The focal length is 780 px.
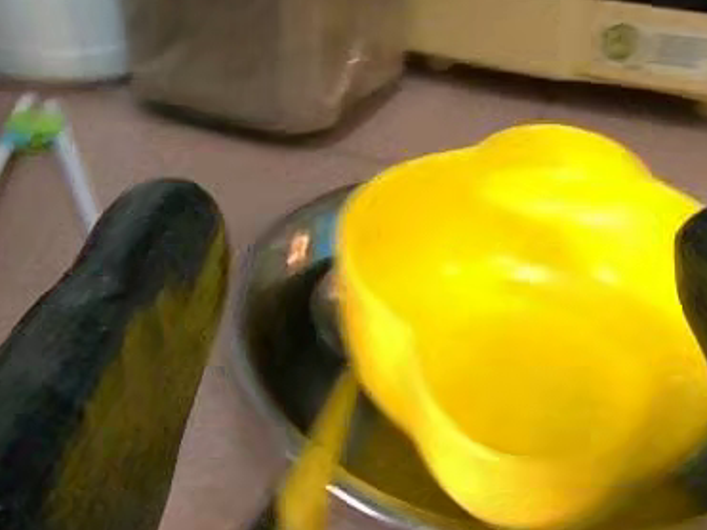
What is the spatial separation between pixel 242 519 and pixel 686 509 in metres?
0.104

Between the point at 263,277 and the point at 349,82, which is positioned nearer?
the point at 263,277

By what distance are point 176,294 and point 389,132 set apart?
298 millimetres

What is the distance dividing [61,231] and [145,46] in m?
0.106

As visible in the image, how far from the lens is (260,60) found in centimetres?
32.7

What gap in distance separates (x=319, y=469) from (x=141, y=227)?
0.308ft

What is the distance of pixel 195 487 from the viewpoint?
200mm

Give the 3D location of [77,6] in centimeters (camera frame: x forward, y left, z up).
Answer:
(36.7, 13.2, 12.4)

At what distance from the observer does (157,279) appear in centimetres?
8.1

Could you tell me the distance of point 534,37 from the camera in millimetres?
378

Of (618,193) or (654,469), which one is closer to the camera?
(654,469)

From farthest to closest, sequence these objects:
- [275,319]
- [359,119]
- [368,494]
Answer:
[359,119]
[275,319]
[368,494]

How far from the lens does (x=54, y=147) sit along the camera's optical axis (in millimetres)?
342

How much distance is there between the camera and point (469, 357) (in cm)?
22.4

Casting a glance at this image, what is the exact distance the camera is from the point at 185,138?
0.357 metres

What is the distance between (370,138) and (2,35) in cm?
18.6

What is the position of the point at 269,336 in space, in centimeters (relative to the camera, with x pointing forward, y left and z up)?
(21.2, 2.3, -1.9)

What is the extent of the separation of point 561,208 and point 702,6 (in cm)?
18.0

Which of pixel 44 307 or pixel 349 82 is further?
pixel 349 82

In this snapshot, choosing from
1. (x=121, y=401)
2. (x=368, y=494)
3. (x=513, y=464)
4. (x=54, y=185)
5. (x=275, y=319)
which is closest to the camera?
(x=121, y=401)

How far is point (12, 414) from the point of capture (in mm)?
64

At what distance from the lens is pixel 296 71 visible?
1.071 ft

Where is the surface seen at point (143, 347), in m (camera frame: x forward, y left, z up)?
(0.076, 0.020, -0.008)
